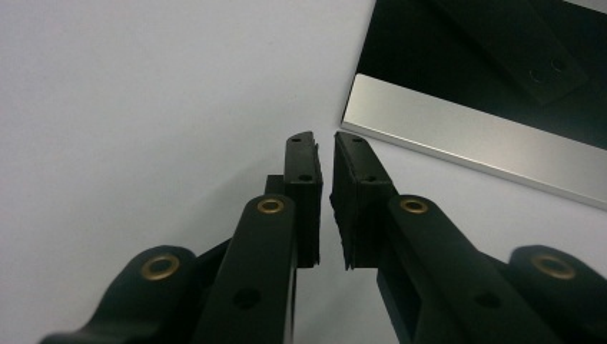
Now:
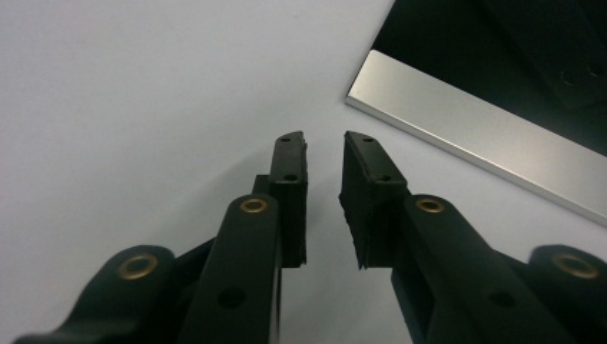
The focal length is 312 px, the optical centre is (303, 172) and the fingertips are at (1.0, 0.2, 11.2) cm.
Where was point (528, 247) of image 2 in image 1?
[509, 248]
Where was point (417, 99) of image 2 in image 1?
[406, 115]
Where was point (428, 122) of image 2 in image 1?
[420, 135]
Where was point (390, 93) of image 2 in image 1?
[381, 113]
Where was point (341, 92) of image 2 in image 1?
[333, 116]
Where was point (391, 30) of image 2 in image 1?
[372, 54]
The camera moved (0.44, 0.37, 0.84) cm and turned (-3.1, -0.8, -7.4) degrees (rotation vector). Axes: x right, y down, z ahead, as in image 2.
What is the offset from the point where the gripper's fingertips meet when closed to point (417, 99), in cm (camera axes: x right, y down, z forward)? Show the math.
In image 1: (406, 115)
Lens distortion: small
Without the rotation = (406, 115) rotated by (3.1, 0.8, 7.4) degrees = (420, 111)
Shift in y = 111 − 99 = 12 px
Pixels from centre = 111 − 172 = -61 px
Depth = (focal length × move down − pixels from centre × move ahead) / shift = (312 × 0.37 − (-61) × 0.84) / 12 = (115.44 − (-51.24)) / 12 = 166.68 / 12 = 13.9 cm
Right of the camera = (x − centre x) × depth / focal length = (417 − 303) × 13.9 / 312 = 5.1 cm
Down from the camera = (y − centre y) × depth / focal length = (99 − 172) × 13.9 / 312 = -3.3 cm
From the fingertips = (right, down, depth) − fingertips = (5.1, -3.3, 13.9) − (1.0, 0.2, 11.2) = (4.1, -3.5, 2.7) cm
Between the fingers? no
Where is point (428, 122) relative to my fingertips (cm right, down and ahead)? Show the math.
In image 1: (420, 135)
Lens distortion: small
Without the rotation = (420, 135) rotated by (3.1, 0.8, 7.4) degrees = (431, 133)
Shift in y = 133 − 122 = 11 px
Pixels from centre = 133 − 172 = -39 px
Depth = (focal length × move down − pixels from centre × move ahead) / shift = (312 × 0.37 − (-39) × 0.84) / 11 = (115.44 − (-32.76)) / 11 = 148.2 / 11 = 13.5 cm
Right of the camera = (x − centre x) × depth / focal length = (428 − 303) × 13.5 / 312 = 5.4 cm
Down from the camera = (y − centre y) × depth / focal length = (122 − 172) × 13.5 / 312 = -2.2 cm
From the fingertips = (right, down, depth) − fingertips = (5.4, -2.2, 13.5) − (1.0, 0.2, 11.2) = (4.4, -2.4, 2.3) cm
Between the fingers? no
